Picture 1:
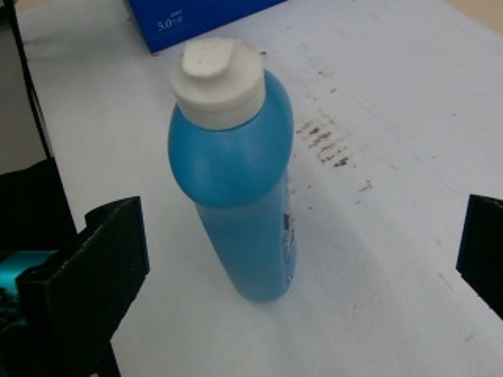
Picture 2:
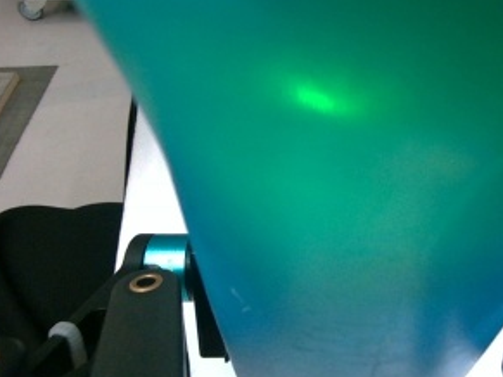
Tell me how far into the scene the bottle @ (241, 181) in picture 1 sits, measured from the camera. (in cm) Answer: 12.7 cm
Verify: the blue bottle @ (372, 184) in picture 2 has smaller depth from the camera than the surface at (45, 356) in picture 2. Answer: yes
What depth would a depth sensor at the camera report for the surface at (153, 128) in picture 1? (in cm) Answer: 36.7 cm
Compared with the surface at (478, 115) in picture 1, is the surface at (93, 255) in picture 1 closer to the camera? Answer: yes
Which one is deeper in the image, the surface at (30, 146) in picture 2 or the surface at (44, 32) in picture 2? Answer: the surface at (44, 32) in picture 2
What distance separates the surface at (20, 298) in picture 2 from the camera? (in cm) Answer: 30.6 cm
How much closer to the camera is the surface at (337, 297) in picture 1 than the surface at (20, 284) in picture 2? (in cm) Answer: 6.0 cm
